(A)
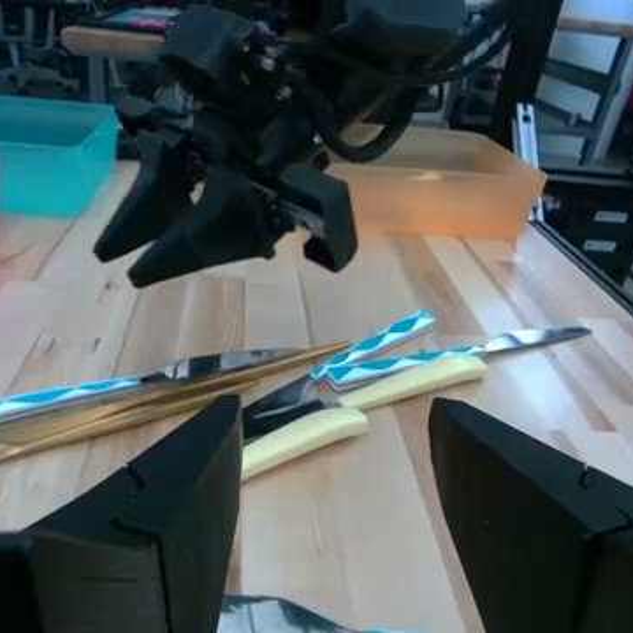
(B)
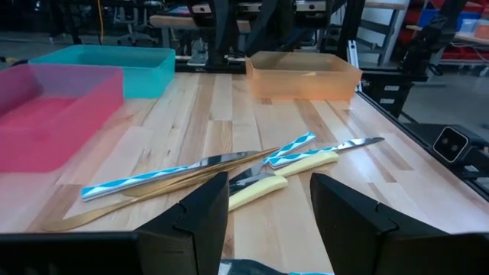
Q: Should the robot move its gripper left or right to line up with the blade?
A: Right.
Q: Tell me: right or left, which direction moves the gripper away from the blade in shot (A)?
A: Left.
